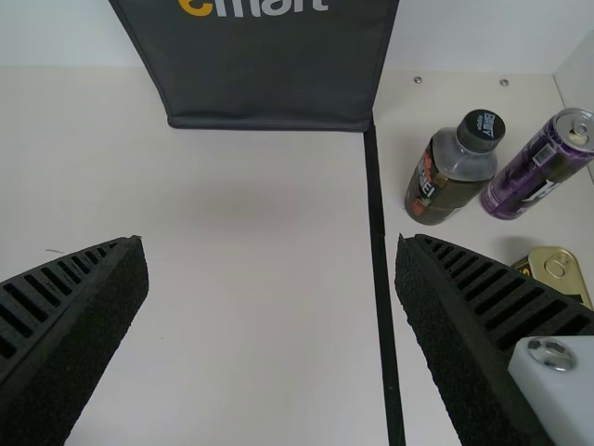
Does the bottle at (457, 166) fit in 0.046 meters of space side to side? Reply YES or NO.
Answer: NO.
